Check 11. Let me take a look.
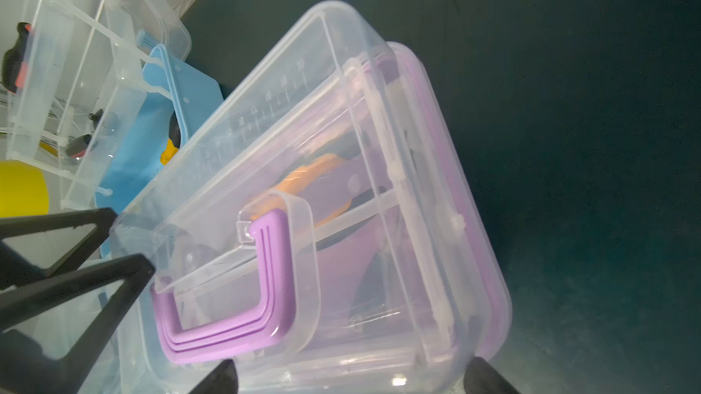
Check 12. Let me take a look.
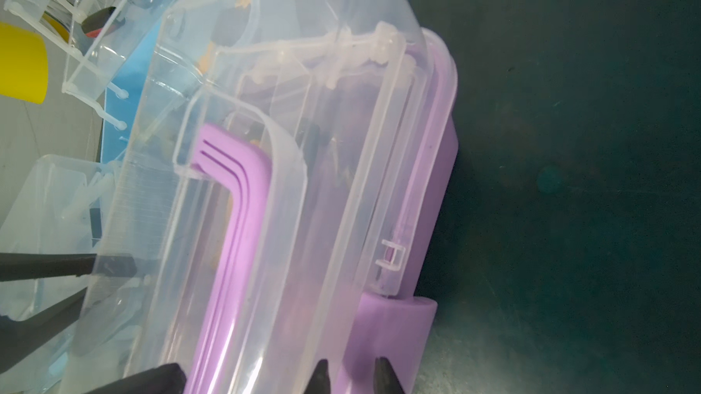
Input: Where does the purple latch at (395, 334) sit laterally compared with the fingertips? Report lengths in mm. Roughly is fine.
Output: 22 mm right.
